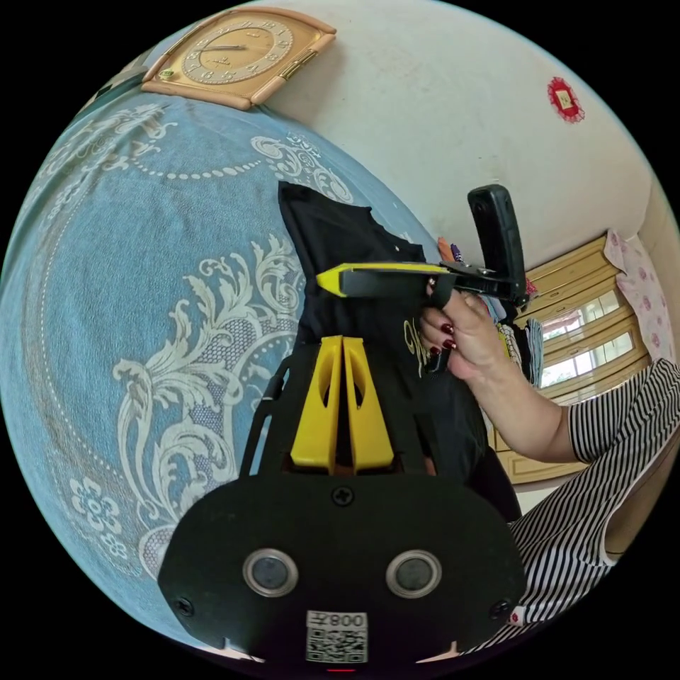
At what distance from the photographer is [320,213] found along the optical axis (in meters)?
0.351

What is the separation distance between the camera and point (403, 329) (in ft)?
1.473

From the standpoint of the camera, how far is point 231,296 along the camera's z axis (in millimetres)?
202

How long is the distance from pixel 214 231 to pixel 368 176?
864 mm

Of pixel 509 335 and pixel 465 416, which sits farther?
pixel 509 335

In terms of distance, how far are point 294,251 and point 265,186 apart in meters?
0.165

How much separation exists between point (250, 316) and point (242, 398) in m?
0.091

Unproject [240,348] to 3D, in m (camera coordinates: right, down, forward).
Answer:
(-0.105, 0.004, 0.193)

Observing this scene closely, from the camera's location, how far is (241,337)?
198 millimetres

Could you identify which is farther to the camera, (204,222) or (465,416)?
(465,416)

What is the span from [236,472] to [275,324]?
16.8cm

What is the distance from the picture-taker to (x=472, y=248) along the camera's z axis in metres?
1.408

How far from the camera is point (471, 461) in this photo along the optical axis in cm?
54.4

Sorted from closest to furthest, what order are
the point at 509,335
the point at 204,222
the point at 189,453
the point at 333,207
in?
the point at 189,453, the point at 204,222, the point at 333,207, the point at 509,335

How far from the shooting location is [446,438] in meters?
0.452

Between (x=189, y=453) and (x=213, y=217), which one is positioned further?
(x=213, y=217)

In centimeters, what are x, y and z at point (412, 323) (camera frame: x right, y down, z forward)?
(18.7, -5.8, 49.8)

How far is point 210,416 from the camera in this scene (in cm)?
15.1

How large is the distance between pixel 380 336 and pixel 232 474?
313 mm

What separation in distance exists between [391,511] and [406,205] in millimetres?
1387

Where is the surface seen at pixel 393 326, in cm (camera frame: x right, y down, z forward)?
(11.3, -4.1, 41.8)

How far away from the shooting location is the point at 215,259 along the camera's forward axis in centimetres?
19.7

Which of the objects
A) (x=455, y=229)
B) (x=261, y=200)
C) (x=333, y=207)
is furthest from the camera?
(x=455, y=229)
